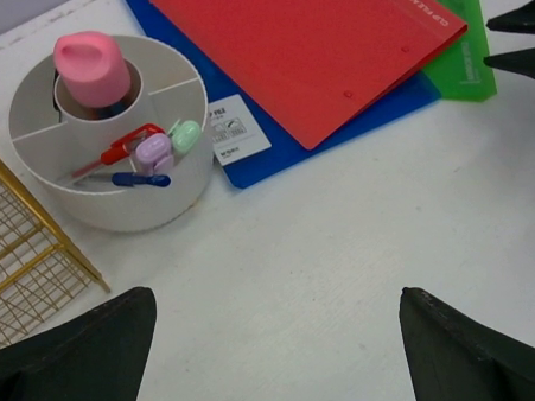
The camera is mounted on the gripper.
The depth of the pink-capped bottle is 0.29 m.
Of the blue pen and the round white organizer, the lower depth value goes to the blue pen.
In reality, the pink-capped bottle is 0.04 m wide.
